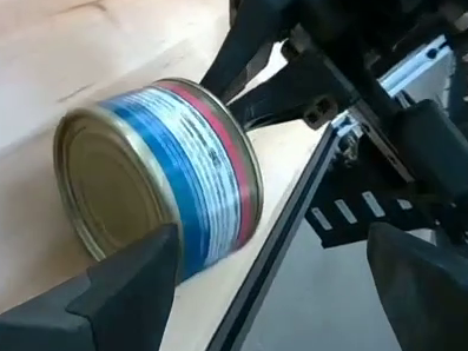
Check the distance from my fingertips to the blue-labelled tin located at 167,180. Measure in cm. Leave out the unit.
3.7
